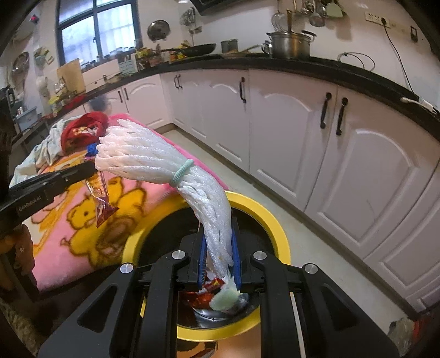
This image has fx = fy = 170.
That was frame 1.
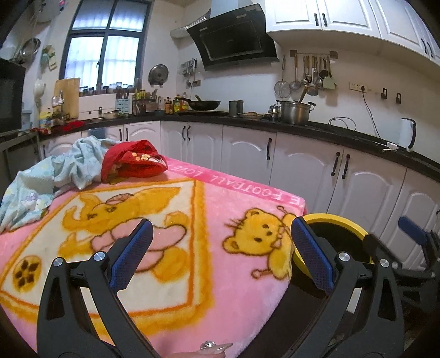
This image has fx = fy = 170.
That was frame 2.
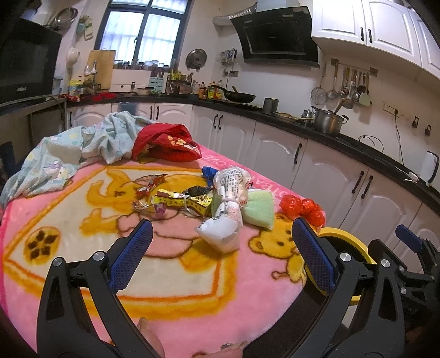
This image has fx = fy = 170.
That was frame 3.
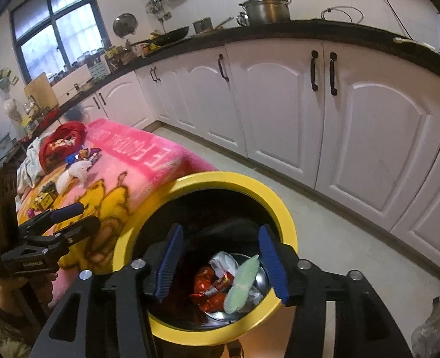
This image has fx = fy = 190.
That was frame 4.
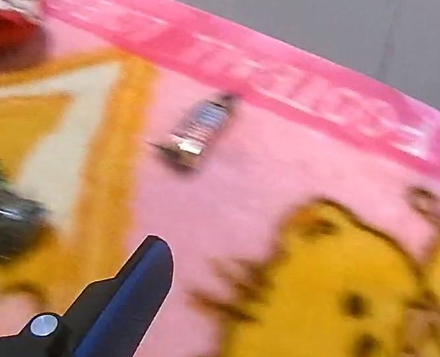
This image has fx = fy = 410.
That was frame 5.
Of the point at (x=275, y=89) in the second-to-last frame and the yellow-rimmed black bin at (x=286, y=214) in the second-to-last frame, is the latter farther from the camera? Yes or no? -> no
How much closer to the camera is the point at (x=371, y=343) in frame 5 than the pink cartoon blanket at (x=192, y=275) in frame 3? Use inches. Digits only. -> 1.3
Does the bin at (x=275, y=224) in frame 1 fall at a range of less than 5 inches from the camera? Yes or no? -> no
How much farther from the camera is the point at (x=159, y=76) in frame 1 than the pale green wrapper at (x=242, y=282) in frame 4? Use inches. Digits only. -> 42.7
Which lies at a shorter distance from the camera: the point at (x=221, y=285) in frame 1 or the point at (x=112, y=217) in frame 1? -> point at (x=112, y=217) in frame 1
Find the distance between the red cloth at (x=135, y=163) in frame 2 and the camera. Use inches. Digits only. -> 18.6
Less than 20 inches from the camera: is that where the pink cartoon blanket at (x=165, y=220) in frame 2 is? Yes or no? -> yes
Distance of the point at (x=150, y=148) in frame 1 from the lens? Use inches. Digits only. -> 4.1
